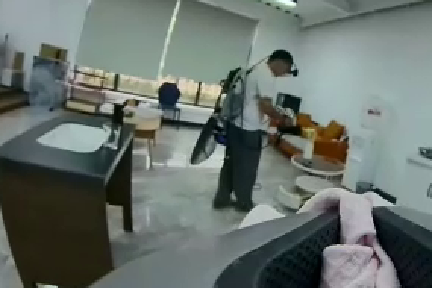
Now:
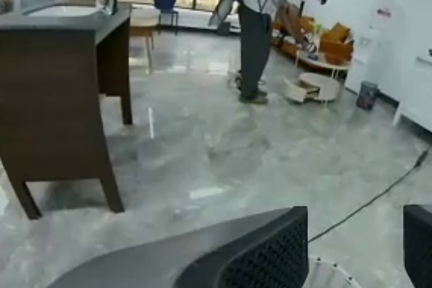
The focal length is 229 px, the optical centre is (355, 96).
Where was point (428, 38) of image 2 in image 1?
[417, 137]
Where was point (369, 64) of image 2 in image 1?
[363, 163]
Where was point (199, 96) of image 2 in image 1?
[196, 203]
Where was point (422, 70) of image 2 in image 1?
[414, 169]
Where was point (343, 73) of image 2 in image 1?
[337, 176]
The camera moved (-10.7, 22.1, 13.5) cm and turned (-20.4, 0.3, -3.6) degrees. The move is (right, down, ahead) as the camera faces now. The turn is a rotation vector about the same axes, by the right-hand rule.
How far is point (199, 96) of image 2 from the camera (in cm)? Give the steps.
Match in image 1: (196, 203)
Lens distortion: too large to triangulate
Depth by eye ≈ 179.2 cm
